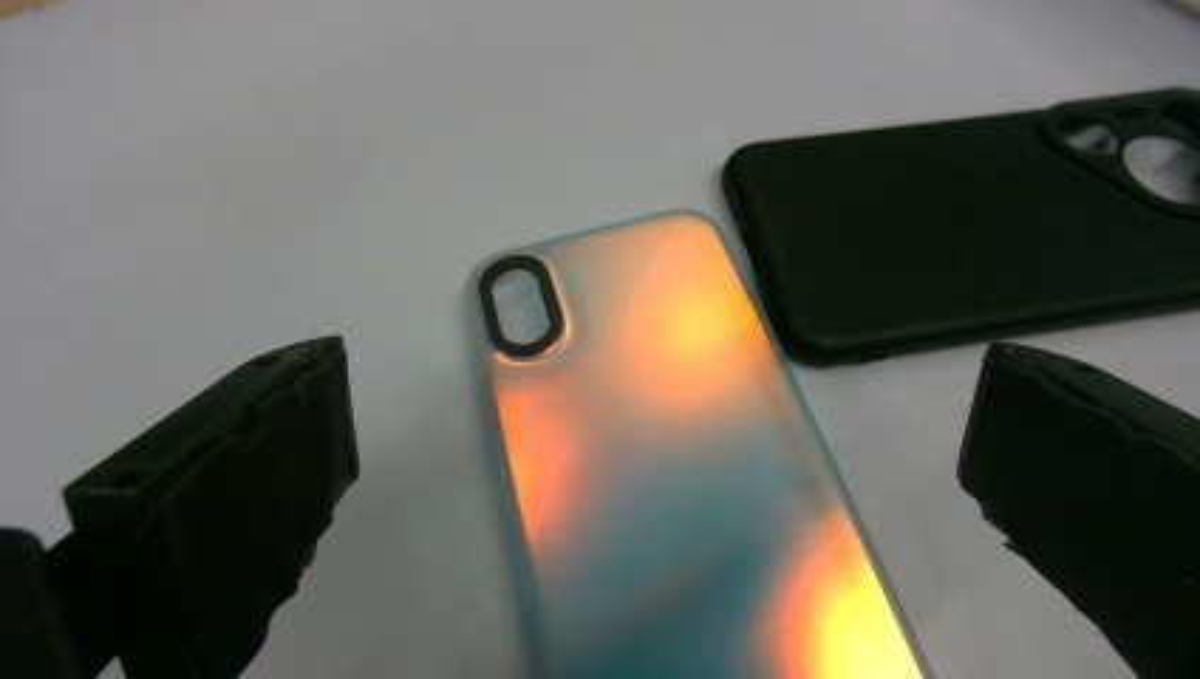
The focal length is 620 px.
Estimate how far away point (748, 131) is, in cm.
20.9
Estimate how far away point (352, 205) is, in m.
0.195
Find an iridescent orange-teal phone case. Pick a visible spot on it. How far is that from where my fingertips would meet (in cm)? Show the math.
Where the fingertips would meet: pixel (652, 381), depth ≈ 11.4 cm
Iridescent orange-teal phone case: pixel (680, 538), depth ≈ 13.8 cm
Forward = object depth - fingertip depth = 13.8 - 11.4 = 2.4 cm
Right of the fingertips ≈ 0.8 cm
Down from the fingertips ≈ 3.7 cm
Total distance = sqrt(forward^2 + right^2 + down^2) = sqrt(2.4^2 + 0.8^2 + 3.7^2) = 4.5 cm
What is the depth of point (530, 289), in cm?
16.7
